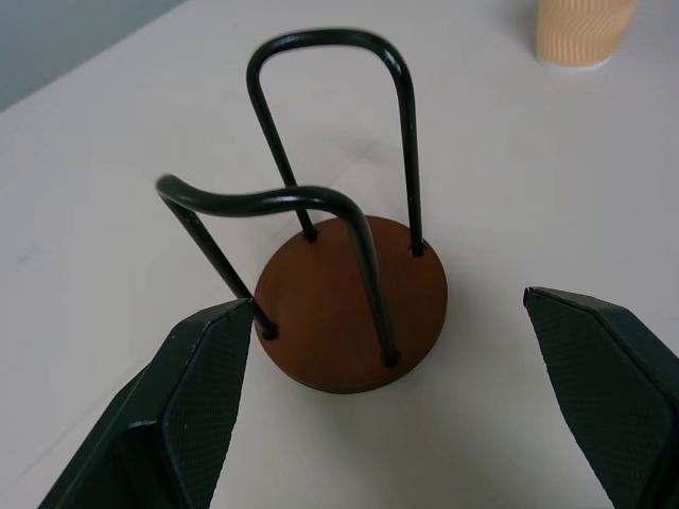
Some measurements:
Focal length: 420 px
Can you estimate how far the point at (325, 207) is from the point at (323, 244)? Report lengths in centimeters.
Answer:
12.4
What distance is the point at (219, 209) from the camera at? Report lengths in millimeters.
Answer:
99
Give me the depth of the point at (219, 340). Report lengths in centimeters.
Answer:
8.0
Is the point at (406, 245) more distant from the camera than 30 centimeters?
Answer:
No.
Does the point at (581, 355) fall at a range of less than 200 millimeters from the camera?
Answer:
Yes.
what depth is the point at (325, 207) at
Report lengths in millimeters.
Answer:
102
